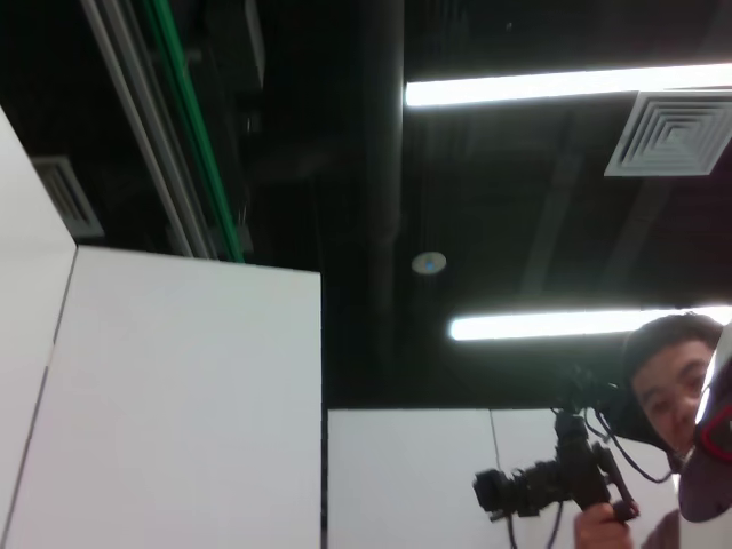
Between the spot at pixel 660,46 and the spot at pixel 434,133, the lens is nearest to the spot at pixel 660,46.
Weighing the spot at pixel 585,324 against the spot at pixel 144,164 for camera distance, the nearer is the spot at pixel 144,164.
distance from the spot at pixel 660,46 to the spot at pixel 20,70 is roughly two hundred fourteen centimetres
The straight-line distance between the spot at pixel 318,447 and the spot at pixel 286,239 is two hundred thirty-nine centimetres.
